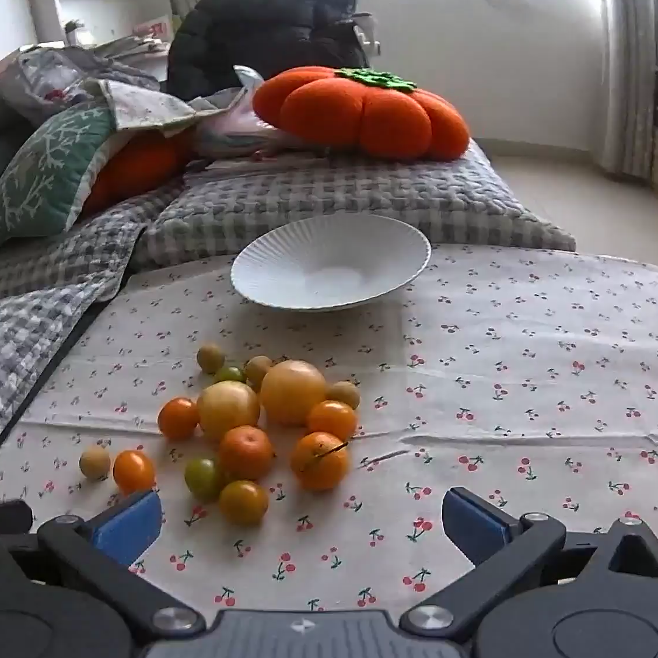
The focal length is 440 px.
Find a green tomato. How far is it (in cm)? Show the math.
Pixel: (206, 483)
Opposite edges: (194, 459), (214, 499)
Apparent size = √((214 − 194)² + (499 − 459)²) = 45 px
Real size ≈ 2.9 cm
Distance from the camera = focal length × real size / apparent size = 440 × 2.9 / 45 = 28.4 cm
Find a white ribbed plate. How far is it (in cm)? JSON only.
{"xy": [342, 259], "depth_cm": 49.9}
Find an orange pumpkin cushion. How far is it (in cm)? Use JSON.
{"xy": [374, 111], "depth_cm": 53.2}
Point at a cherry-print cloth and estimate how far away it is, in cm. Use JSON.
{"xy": [575, 388], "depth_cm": 34.4}
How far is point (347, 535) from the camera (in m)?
0.253
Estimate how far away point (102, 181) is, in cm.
63.2
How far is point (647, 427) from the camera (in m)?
0.296
